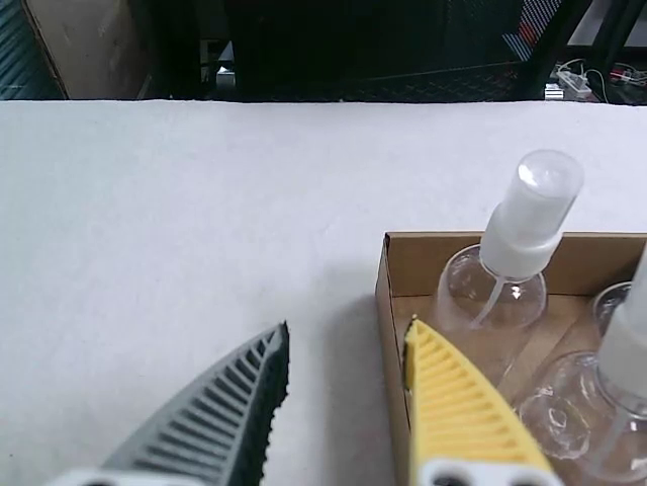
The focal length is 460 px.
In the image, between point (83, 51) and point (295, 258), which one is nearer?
point (295, 258)

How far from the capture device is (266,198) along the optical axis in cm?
37.7

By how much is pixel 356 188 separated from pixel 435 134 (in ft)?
0.37

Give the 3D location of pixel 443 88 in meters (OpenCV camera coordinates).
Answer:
(0.181, -0.239, 0.701)

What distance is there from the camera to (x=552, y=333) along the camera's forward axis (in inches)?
11.47

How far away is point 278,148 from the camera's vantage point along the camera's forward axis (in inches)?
16.65

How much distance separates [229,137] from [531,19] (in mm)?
460

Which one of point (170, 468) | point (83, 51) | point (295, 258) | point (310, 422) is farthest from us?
point (83, 51)

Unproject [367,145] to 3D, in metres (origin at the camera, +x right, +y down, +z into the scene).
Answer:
(0.040, -0.093, 0.428)

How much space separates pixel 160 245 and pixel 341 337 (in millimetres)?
154

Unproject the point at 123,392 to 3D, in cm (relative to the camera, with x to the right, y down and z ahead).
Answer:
(-11.6, 8.5, 26.4)

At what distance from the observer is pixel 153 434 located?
0.293 ft

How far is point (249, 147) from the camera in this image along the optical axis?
42.4 cm

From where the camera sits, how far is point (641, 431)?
16.4 centimetres

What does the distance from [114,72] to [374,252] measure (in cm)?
124.4

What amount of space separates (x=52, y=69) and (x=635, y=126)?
1.11m

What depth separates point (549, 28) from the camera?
624 millimetres

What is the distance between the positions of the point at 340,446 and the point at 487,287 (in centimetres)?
12.3

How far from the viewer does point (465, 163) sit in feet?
1.35

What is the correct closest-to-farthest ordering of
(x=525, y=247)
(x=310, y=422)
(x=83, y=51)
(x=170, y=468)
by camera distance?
1. (x=170, y=468)
2. (x=525, y=247)
3. (x=310, y=422)
4. (x=83, y=51)

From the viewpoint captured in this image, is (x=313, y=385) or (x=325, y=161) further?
(x=325, y=161)

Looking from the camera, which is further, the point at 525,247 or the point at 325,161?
the point at 325,161

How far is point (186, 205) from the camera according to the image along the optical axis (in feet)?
1.22
